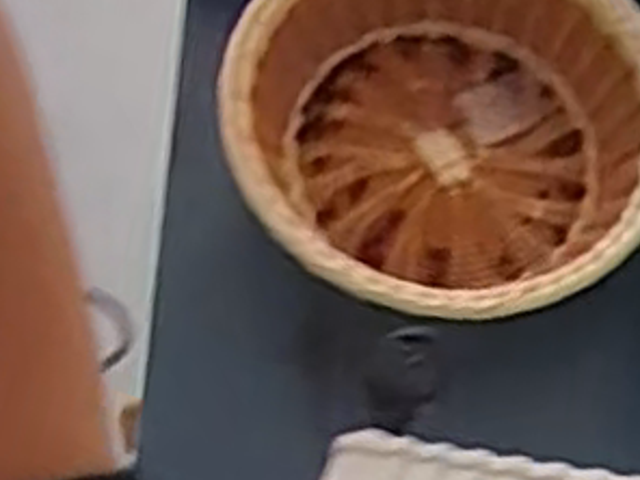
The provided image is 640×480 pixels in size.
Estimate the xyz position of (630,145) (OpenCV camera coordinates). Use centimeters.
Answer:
(17.4, -5.3, 80.8)

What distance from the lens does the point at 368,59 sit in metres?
0.861

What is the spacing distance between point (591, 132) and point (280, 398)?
243 millimetres

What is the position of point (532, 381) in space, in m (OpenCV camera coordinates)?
(0.120, 0.080, 0.816)

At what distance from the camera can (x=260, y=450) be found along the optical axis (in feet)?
2.861

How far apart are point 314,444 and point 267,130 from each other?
0.193 meters

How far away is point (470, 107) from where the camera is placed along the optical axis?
849 millimetres

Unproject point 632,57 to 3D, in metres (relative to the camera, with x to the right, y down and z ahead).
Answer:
(0.172, -0.101, 0.794)

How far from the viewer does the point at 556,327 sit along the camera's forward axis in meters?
0.799

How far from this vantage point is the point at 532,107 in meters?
0.847

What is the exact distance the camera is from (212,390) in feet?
2.940

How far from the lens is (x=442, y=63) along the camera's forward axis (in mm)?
870

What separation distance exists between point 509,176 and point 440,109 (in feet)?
0.202

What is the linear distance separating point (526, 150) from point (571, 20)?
7.9 centimetres

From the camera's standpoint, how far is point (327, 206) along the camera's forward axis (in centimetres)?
82.2

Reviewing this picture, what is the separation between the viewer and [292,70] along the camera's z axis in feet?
2.721
